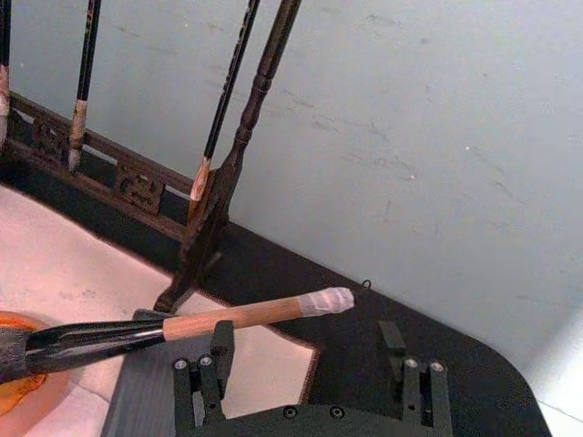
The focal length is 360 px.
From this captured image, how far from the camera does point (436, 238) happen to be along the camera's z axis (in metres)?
0.428

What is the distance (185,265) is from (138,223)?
123 millimetres

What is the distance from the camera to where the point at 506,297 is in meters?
0.429

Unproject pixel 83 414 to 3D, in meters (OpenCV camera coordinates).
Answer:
(-0.128, 0.121, 0.220)

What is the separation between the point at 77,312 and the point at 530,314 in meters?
0.482

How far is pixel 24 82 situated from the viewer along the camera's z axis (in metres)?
0.510

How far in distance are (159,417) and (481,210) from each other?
37.3 cm

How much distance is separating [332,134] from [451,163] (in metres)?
0.135

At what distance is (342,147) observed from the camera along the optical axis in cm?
42.1

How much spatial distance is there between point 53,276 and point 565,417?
603 mm

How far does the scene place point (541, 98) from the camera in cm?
35.0

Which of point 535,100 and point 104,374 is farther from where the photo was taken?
point 535,100

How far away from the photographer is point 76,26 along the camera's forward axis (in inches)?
18.09

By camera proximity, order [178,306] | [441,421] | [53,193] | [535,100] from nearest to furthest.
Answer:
[441,421] < [178,306] < [535,100] < [53,193]

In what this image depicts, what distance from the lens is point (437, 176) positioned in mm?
403

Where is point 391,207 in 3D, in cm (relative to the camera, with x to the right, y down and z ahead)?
(12.2, -1.4, 42.9)

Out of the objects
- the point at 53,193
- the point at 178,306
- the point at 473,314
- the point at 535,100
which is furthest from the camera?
the point at 473,314

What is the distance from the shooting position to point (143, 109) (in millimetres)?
475

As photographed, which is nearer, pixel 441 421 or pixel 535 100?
pixel 441 421

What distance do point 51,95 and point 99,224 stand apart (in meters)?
0.265

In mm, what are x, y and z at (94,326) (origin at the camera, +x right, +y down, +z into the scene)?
(-114, 63, 207)

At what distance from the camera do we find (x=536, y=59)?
0.340m

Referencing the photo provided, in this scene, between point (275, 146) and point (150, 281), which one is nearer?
point (150, 281)
